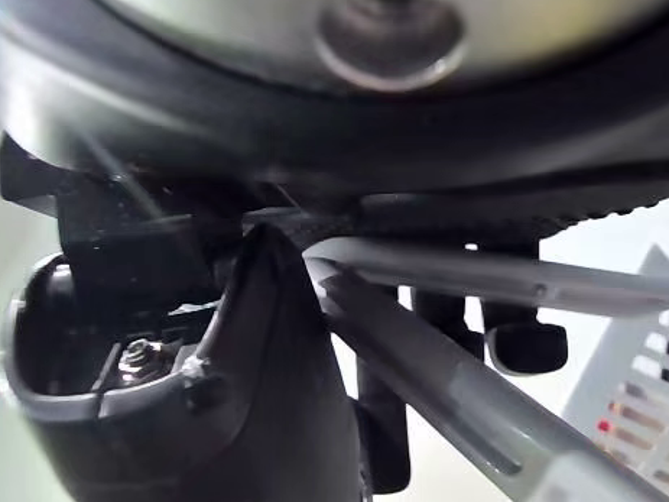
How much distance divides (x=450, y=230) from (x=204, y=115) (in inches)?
1.83

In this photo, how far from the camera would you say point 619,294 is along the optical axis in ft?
0.363

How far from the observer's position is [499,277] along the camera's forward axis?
0.321 feet

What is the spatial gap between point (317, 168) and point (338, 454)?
0.053 m

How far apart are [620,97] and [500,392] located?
4.7 cm

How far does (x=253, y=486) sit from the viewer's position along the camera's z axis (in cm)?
5.8

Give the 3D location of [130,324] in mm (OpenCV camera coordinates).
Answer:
(-29, 11, 63)

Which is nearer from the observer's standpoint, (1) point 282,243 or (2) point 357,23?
(2) point 357,23

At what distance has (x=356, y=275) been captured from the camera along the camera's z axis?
0.300 feet

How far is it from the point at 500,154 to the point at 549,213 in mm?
20

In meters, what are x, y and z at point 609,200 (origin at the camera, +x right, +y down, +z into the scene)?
(0.044, -0.008, 0.069)

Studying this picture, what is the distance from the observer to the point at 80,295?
2.43 inches

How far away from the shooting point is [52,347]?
6.2 cm

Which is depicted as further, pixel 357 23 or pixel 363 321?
pixel 363 321

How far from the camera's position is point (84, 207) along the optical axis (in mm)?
60

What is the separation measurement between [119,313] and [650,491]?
8.1 cm

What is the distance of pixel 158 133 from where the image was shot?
5.4 cm

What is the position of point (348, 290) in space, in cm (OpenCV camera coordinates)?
(0.3, 0.8, 8.8)

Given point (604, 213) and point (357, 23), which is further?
point (604, 213)

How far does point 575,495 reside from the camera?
0.059 meters

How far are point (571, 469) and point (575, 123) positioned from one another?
4.9cm
